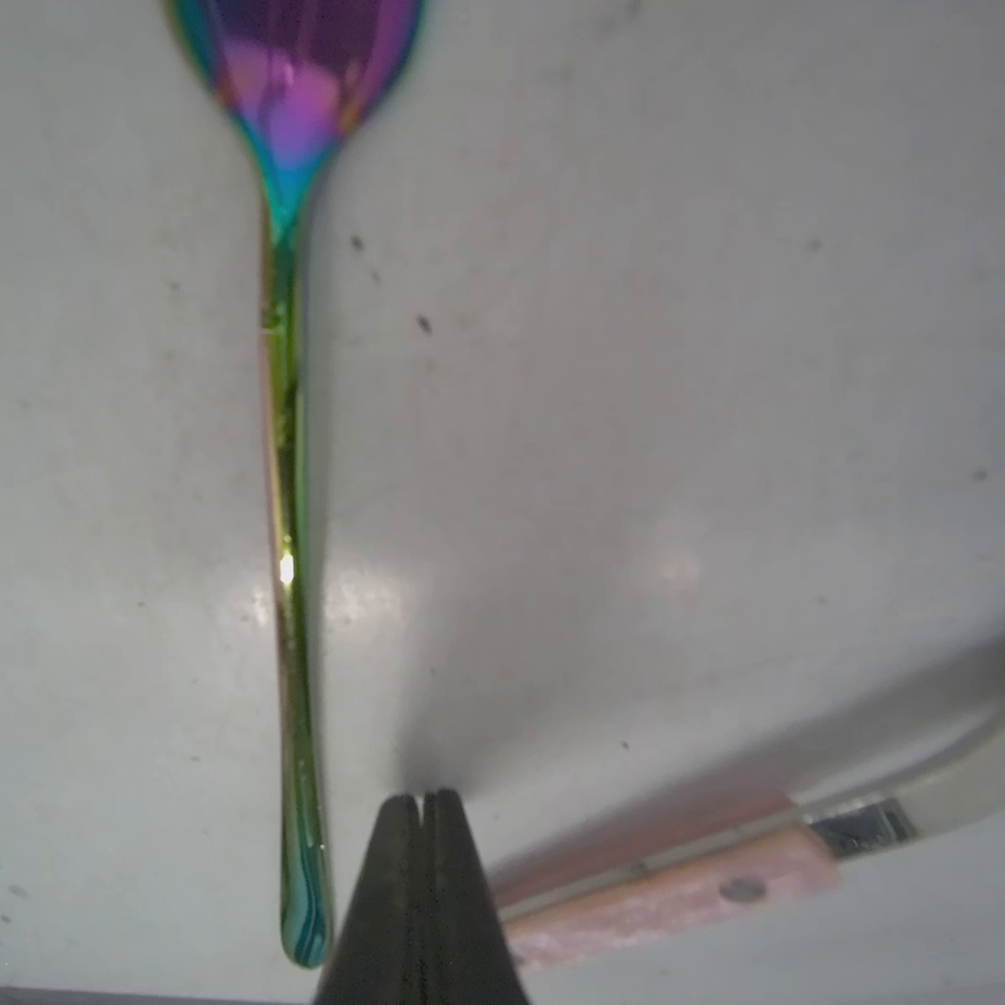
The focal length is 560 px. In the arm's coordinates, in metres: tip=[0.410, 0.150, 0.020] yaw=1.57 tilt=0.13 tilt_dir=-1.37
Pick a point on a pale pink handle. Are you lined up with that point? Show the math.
Pale pink handle: pixel (780, 867)
Where the gripper would land: (434, 802)
Offset right in the picture: about 0.052 m
Offset up in the picture: about 0.007 m, after correcting for the viewing angle (in raw pixels, the point is below the landing spot)
Picture right, in the arm's axes = (cos(yaw), sin(yaw)) = (cos(1.57), sin(1.57)) = (0.001, 1.000)
Picture up, in the arm's axes = (-sin(yaw), cos(yaw)) = (-1.000, 0.001)
Move = offset right * picture right + offset up * picture up = 0.052 * (0.001, 1.000) + 0.007 * (-1.000, 0.001) = (-0.007, 0.052) m
Target = tip + move = (0.410, 0.150) + (-0.007, 0.052) = (0.403, 0.202) m
Distance to move = sqrt((-0.007)^2 + 0.052^2) = 0.052 m
Lined up (within 0.02 m)? 0.052 >= 0.02, so no
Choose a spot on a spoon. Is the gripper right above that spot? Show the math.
Spoon: pixel (301, 64)
Where the gripper would land: (434, 802)
Offset right in the picture: about -0.012 m
Offset up in the picture: about 0.098 m
Picture right, in the arm's axes = (cos(yaw), sin(yaw)) = (cos(1.57), sin(1.57)) = (0.001, 1.000)
Picture up, in the arm's axes = (-sin(yaw), cos(yaw)) = (-1.000, 0.001)
Move = offset right * picture right + offset up * picture up = -0.012 * (0.001, 1.000) + 0.098 * (-1.000, 0.001) = (-0.098, -0.012) m
Target = tip + move = (0.410, 0.150) + (-0.098, -0.012) = (0.312, 0.138) m
Distance to move = sqrt((-0.098)^2 + (-0.012)^2) = 0.099 m
Lined up (within 0.02 m)? 0.099 >= 0.02, so no
